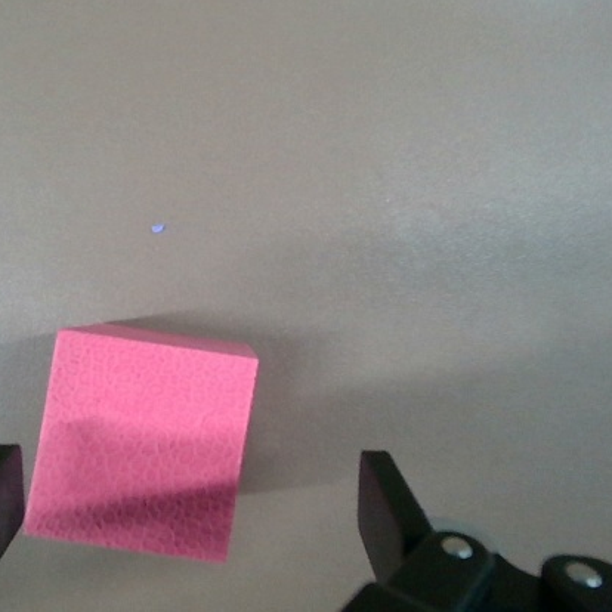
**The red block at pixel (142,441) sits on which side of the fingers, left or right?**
Pretty sure it's left.

